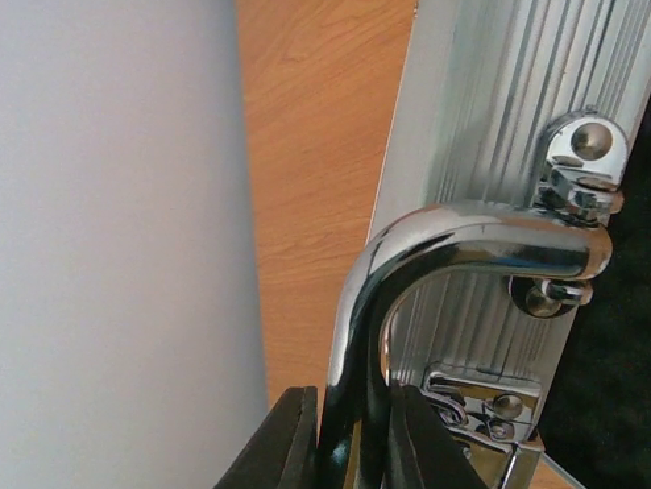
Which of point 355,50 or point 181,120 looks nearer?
point 355,50

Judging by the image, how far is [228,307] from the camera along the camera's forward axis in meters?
0.623

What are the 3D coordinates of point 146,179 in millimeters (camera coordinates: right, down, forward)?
(-201, -73, 586)

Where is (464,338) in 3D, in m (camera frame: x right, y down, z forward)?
(0.028, 0.018, 0.102)

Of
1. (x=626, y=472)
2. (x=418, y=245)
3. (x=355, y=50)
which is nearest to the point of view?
(x=418, y=245)

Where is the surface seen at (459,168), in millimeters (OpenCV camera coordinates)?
(24, -14, 92)

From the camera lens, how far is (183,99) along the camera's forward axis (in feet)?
2.018

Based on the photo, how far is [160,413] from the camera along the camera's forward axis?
0.573 metres

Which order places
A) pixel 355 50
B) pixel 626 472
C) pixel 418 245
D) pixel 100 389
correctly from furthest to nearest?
pixel 100 389 → pixel 355 50 → pixel 626 472 → pixel 418 245

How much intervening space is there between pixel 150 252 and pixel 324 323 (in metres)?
0.233

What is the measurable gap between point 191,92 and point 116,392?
0.349m

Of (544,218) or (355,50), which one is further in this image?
(355,50)

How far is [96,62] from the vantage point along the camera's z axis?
0.568 metres

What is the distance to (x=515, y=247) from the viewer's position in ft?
0.259

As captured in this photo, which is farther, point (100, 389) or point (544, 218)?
point (100, 389)

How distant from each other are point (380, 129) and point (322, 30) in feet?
0.403

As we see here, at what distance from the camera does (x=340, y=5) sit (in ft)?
1.368

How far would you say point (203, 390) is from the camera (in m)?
0.600

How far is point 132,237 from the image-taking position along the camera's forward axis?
1.881 feet

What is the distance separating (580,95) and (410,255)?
0.136 feet

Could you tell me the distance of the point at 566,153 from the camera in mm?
86

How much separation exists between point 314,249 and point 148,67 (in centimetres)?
30.9

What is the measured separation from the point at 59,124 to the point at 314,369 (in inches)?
14.40
